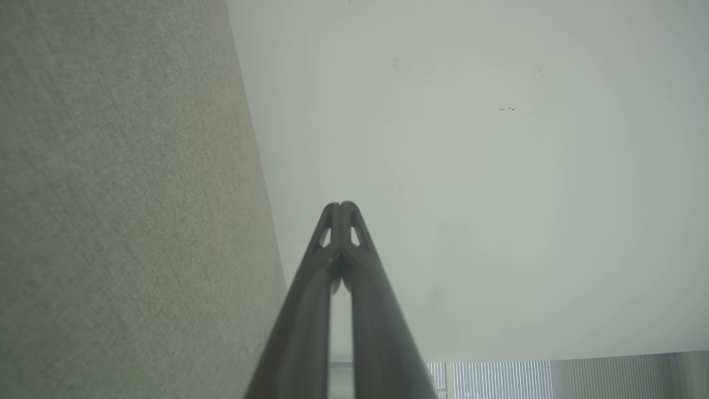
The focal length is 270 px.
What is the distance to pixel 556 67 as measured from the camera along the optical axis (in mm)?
535

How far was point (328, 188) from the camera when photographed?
69.7 cm

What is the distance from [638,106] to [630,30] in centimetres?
17.6

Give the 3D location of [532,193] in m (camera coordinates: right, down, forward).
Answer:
(0.477, 0.008, 0.704)

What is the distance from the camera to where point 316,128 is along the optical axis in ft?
2.011

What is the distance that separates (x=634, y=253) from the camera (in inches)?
30.00

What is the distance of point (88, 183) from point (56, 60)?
0.062 m

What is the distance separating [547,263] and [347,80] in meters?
0.833

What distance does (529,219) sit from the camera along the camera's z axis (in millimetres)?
749

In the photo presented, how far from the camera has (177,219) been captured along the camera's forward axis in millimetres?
210

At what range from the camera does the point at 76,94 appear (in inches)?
5.22

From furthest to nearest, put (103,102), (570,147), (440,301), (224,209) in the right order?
(440,301) → (570,147) → (224,209) → (103,102)

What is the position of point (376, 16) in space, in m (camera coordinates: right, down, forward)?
(0.045, -0.325, 0.498)

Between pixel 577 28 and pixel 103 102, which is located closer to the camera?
pixel 103 102

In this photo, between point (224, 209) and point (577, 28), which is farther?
point (577, 28)

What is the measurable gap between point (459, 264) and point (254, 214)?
0.696m

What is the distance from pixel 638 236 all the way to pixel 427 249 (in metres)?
0.606

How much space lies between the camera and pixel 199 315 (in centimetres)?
23.8

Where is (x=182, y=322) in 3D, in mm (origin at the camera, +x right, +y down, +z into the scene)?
(-138, 107, 215)

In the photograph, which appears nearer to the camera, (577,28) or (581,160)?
(577,28)

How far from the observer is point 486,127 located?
61.0 centimetres

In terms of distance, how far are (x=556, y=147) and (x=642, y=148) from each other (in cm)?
22.3

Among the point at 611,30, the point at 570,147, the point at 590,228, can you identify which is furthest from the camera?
the point at 590,228
